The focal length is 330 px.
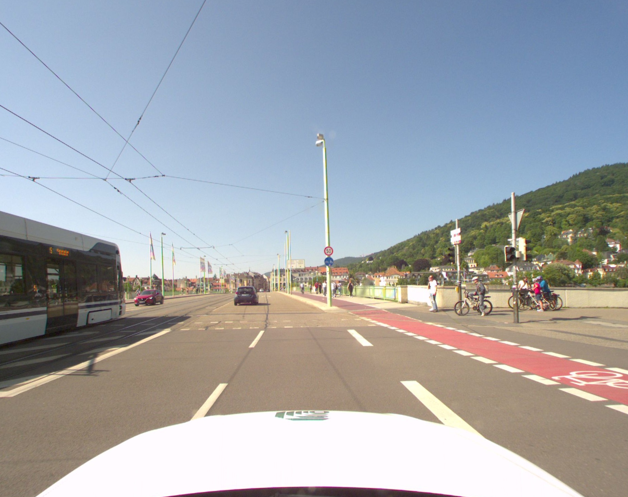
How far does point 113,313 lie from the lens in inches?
558

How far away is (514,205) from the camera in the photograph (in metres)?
13.0

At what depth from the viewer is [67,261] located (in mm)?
11105

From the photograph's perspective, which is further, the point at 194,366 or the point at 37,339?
the point at 37,339

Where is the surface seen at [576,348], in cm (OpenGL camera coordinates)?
(597, -228, -768)

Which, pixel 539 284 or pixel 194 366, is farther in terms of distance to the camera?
pixel 539 284

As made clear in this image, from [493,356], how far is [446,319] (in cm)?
691

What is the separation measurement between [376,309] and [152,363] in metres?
13.0

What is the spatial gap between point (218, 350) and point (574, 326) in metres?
11.8

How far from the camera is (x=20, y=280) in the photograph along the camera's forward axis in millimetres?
9687

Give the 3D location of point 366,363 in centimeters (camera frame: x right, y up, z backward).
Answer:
(101, -222, -632)

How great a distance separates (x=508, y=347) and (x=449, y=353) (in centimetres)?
171

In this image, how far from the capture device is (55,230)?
1060 centimetres

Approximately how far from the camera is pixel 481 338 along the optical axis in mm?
9151

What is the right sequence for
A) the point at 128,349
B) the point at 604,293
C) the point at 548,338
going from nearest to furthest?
1. the point at 128,349
2. the point at 548,338
3. the point at 604,293

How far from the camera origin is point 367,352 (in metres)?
7.31

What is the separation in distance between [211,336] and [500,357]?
7.49 metres

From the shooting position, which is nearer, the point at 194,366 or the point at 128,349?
the point at 194,366

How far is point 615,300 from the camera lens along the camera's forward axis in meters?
19.0

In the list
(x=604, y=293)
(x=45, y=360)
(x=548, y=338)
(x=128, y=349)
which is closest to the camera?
(x=45, y=360)

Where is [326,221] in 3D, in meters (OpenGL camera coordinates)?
(0.70, 1.62, -21.35)

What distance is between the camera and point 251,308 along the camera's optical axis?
1994 centimetres

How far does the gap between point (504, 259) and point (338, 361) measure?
9198 mm
